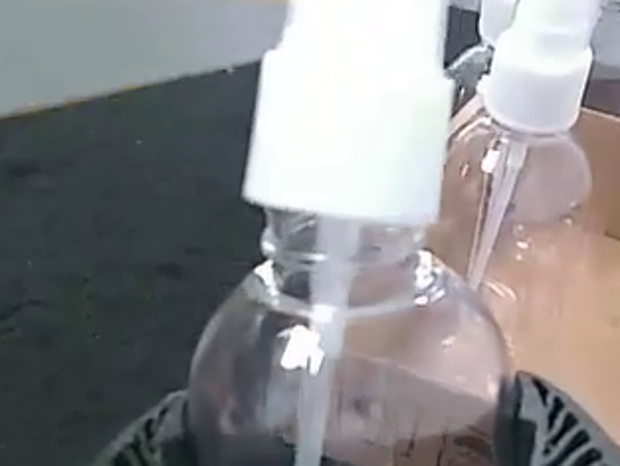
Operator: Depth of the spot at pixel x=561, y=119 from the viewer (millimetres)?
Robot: That's 206 millimetres.
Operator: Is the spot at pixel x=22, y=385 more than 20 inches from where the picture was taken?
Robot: no
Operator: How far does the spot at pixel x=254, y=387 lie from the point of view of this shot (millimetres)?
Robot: It's roughly 113 millimetres from the lens.
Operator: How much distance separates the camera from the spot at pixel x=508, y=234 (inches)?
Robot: 9.0 inches.
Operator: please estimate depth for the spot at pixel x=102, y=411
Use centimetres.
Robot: Somewhere near 26.5 centimetres.
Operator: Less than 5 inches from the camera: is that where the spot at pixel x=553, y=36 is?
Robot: no
